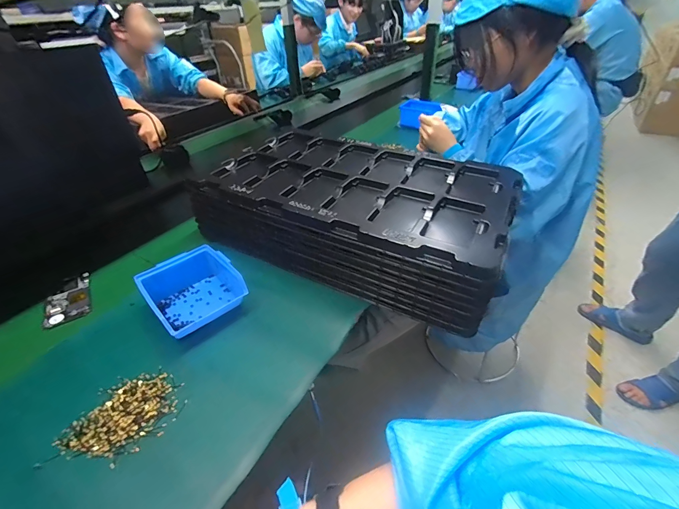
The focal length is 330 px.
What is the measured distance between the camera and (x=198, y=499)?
0.33 meters

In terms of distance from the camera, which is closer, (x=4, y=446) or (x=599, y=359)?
(x=4, y=446)

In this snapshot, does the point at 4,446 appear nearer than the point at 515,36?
Yes

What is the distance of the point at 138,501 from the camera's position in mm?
335

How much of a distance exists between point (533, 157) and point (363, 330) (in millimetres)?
686

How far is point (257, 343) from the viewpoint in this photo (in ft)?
1.62

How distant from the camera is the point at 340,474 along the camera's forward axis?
3.422ft

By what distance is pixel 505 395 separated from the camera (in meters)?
1.14

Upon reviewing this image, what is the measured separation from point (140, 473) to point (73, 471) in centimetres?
7.1

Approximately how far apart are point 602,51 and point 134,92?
2.28 metres

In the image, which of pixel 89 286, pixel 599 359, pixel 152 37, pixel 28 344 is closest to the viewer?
pixel 28 344

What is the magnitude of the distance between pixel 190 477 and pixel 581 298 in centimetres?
159.9

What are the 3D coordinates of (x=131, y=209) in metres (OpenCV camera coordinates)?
(-0.635, -0.138, 1.006)

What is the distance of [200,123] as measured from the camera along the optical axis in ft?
4.16

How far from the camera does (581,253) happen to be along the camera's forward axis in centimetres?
156.2

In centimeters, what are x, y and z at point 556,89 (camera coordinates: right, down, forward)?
(42.9, -32.5, 65.2)

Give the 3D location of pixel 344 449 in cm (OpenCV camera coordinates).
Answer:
(1.7, 64.6, 109.2)

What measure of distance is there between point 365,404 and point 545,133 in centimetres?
99.4

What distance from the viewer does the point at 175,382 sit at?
432 mm

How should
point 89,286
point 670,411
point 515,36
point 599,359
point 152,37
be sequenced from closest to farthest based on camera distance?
point 89,286
point 515,36
point 670,411
point 599,359
point 152,37

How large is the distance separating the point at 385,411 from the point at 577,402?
63.0cm

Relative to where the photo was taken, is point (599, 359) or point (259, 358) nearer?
point (259, 358)

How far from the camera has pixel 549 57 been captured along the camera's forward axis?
682 mm
